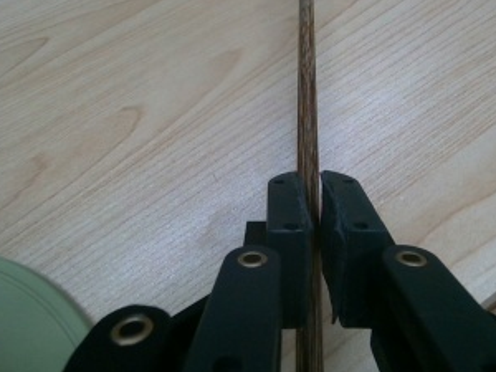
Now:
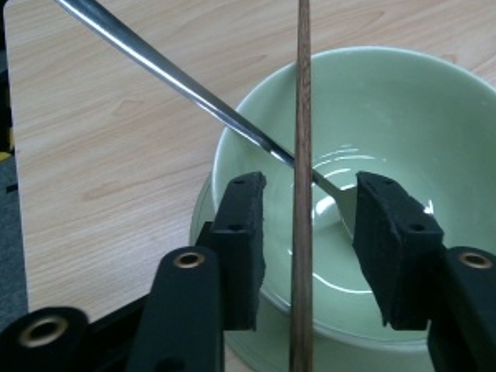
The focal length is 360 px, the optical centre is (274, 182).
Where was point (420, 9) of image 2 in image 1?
[107, 25]
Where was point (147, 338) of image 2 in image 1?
on the gripper
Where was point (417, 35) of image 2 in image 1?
[91, 75]
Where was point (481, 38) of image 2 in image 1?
[191, 68]
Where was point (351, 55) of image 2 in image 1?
out of view
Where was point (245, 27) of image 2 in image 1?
out of view
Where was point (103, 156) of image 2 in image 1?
out of view
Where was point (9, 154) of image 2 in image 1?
out of view
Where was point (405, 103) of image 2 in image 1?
out of view
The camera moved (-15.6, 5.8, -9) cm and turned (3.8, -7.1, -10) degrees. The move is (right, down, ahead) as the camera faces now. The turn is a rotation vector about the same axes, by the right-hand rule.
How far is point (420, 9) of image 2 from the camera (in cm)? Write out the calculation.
Same point in image 1: (107, 25)
Lens distortion: small
Corrected for the turn = (107, 25) rotated by (-3.8, 7.1, 10) degrees = (187, 38)
Shift in x = 187 - 420 = -233 px
Pixels from centre = 187 - 274 = -87 px
Depth = (focal length × move right - pixels from centre × move ahead) / shift = (360 × (-15.6) - (-87) × (-9)) / (-233) = (-5616 - 783) / (-233) = -6399 / (-233) = 27.5 cm
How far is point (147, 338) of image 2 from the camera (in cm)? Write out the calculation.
Same point in image 1: it moves with the camera, so can't triangulate
Estimated depth ≈ 5.2 cm
